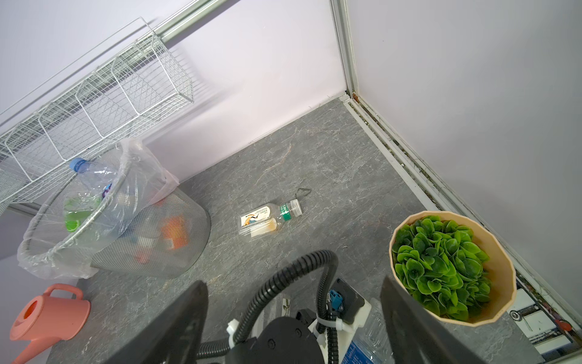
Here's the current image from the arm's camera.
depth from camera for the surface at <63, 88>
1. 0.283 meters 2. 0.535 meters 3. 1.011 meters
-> 2
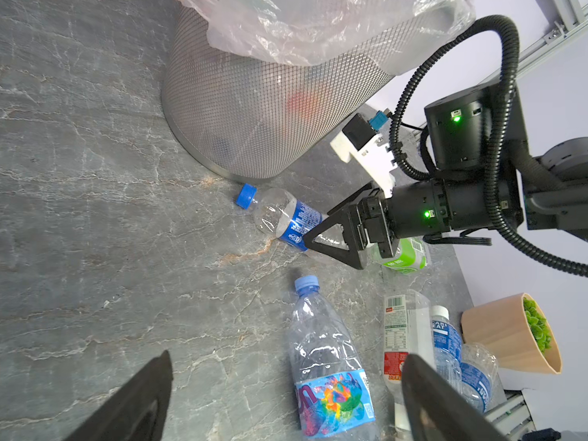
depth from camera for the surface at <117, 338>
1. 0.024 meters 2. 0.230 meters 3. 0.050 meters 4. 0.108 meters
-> 2
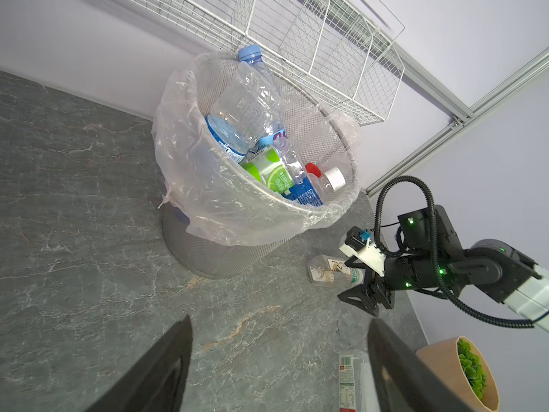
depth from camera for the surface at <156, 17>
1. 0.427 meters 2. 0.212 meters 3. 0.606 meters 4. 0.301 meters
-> 1
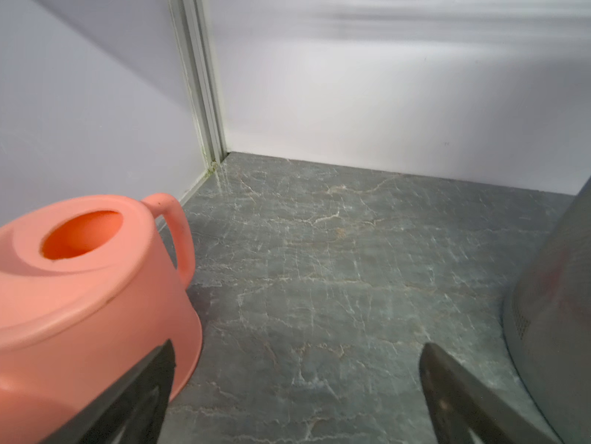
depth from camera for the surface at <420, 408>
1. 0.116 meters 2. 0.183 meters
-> 2
